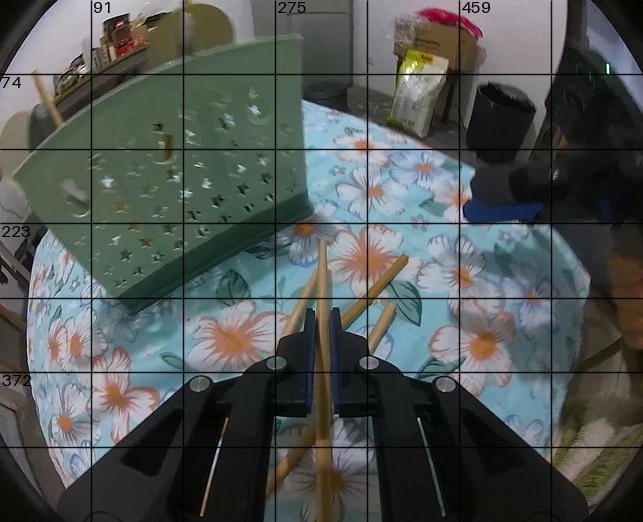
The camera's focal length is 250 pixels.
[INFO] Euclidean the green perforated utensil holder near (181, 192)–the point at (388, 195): 16.5 cm.
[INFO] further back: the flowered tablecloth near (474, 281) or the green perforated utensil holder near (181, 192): The flowered tablecloth.
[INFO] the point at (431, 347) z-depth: 13.0 cm.
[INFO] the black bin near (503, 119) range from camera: 86.8 cm.
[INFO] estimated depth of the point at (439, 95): 127.2 cm.
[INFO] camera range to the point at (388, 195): 20.9 cm.
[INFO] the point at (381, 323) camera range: 13.9 cm.
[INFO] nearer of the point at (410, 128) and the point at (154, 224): The point at (154, 224).
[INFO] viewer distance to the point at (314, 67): 150.7 cm.
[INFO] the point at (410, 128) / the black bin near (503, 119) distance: 55.5 cm.
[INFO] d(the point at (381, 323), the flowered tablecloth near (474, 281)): 8.1 cm.
